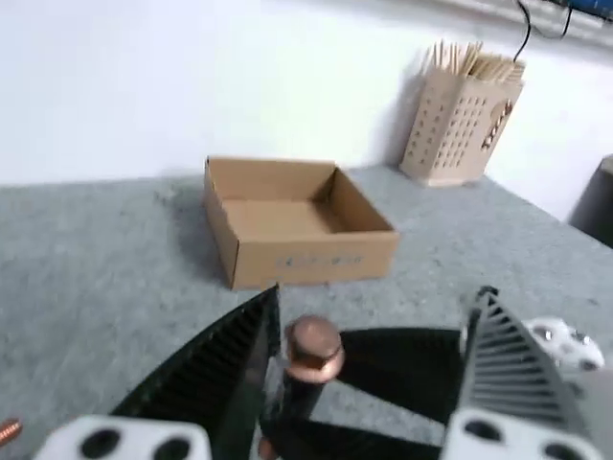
how far away is the spot at pixel column 417, row 424 from the camera in this shot
0.281 m
Please compare the upright bolt at pixel column 312, row 342 and the spot at pixel column 596, row 139 and say which is nearer to the camera.
the upright bolt at pixel column 312, row 342
Determine whether the spot at pixel column 407, row 302 is positioned at a distance of less than 0.6 m from the camera. Return a boolean.
true
If I drew a straight line from the spot at pixel column 188, row 241 to the upright bolt at pixel column 312, row 342, how long would it be?
0.303 m
how much farther is the spot at pixel column 586, row 208 compared to the spot at pixel column 341, row 415
0.880 m
Estimate depth: the spot at pixel column 188, row 241.
0.401 m
